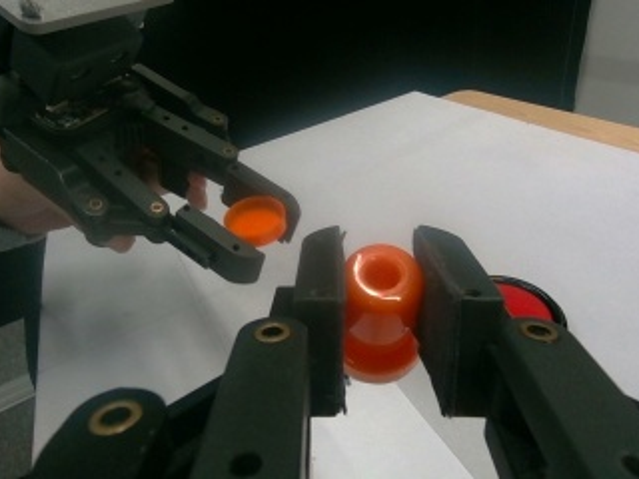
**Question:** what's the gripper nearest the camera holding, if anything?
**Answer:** it's holding a small, shiny orange object between its two fingers.

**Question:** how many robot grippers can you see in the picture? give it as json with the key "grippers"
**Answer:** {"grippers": 2}

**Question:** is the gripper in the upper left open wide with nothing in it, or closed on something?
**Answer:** closed on something

**Question:** Along the viewing direction, how far away is the small orange bottle at (x=380, y=308)?
**Answer:** Its depth is about 8.2 cm.

**Question:** Work out how far pixel (x=636, y=386) is from the camera's viewpoint.
**Answer:** 19.9 cm, roughly.

